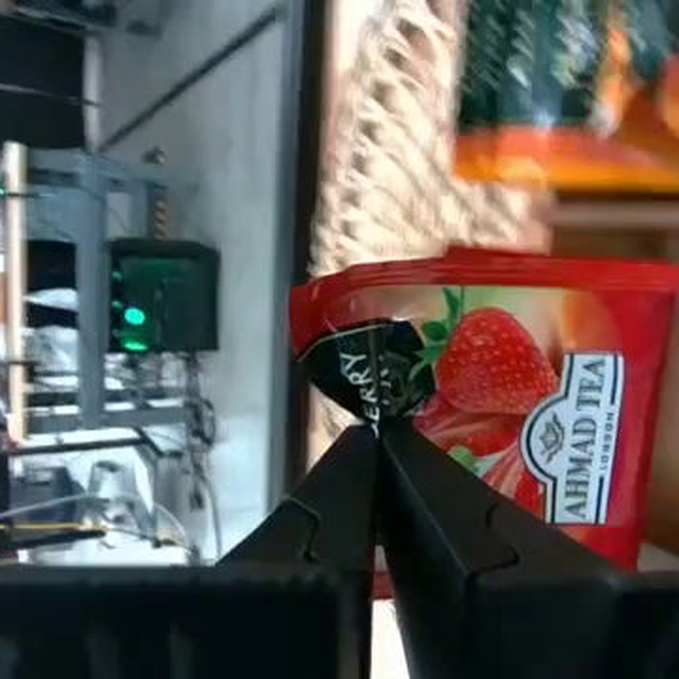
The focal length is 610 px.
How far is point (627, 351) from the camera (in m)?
0.110
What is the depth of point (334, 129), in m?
0.331
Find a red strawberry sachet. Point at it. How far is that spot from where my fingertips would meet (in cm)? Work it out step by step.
Where the fingertips would meet: pixel (380, 452), depth ≈ 11.0 cm
Red strawberry sachet: pixel (512, 342), depth ≈ 10.7 cm
Forward = object depth - fingertip depth = 10.7 - 11.0 = -0.3 cm
Right of the fingertips ≈ 2.3 cm
Down from the fingertips ≈ -2.0 cm
Total distance = √(forward² + right² + down²) = √((-0.3)² + 2.3² + (-2.0)²) = 3.1 cm
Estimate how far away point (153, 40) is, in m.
3.260
